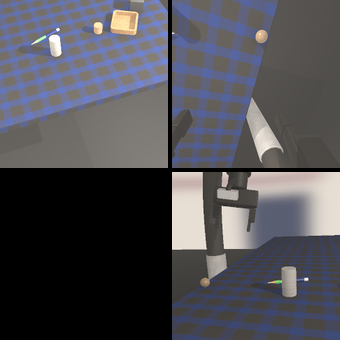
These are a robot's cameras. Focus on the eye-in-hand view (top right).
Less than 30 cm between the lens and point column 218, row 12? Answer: yes
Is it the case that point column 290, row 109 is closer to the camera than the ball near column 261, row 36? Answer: no
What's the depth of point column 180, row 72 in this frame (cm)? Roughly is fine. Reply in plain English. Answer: The distance from the camera to point column 180, row 72 is 20 cm.
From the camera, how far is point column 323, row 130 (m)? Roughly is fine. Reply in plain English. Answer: Looking through the camera, point column 323, row 130 is about 1.65 m away.
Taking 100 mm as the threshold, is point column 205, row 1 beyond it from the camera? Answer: yes
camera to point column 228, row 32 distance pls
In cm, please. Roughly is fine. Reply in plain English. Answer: Seen from the camera, point column 228, row 32 lies at a depth of 21 cm.
